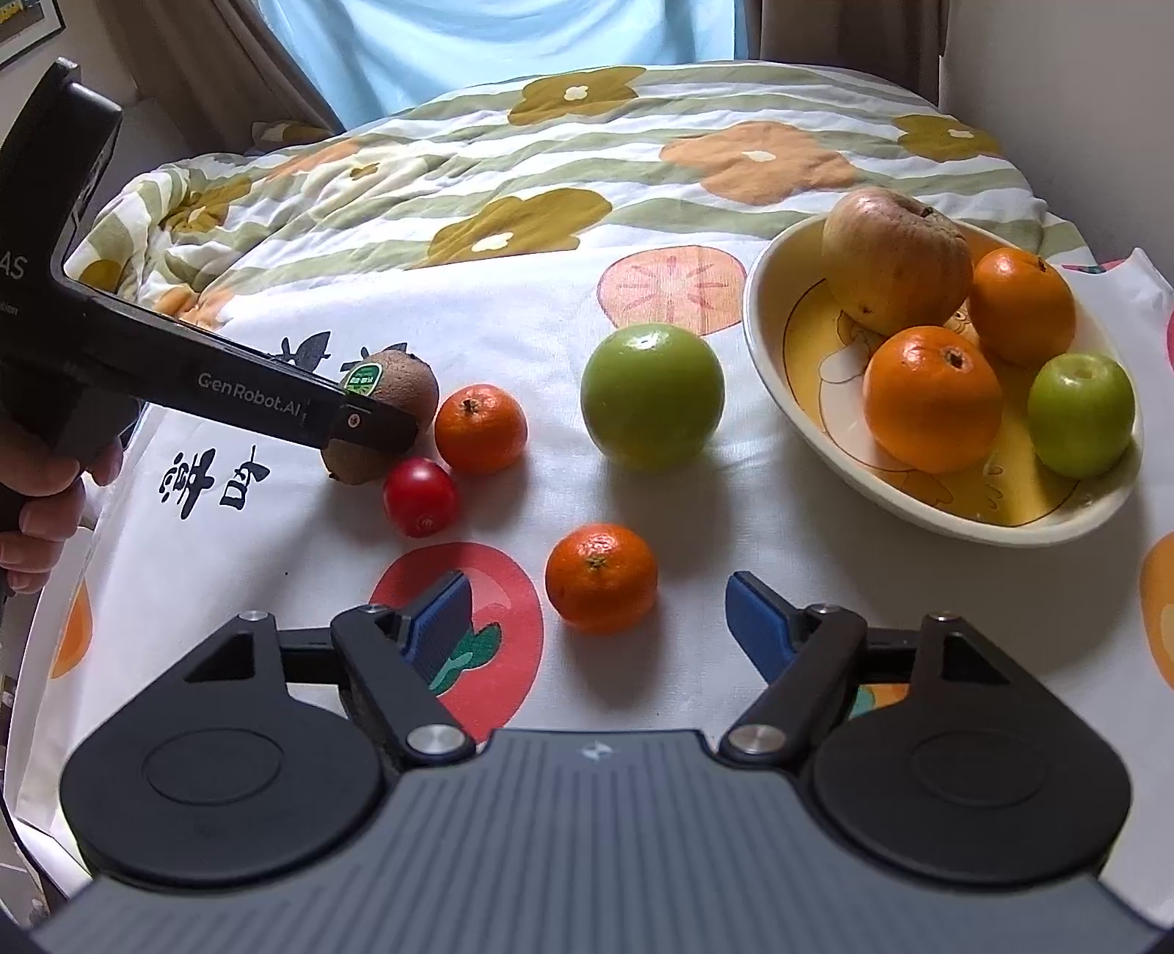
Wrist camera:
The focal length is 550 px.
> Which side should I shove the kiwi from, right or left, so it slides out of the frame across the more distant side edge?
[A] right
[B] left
B
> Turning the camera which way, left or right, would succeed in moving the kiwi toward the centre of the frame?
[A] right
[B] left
B
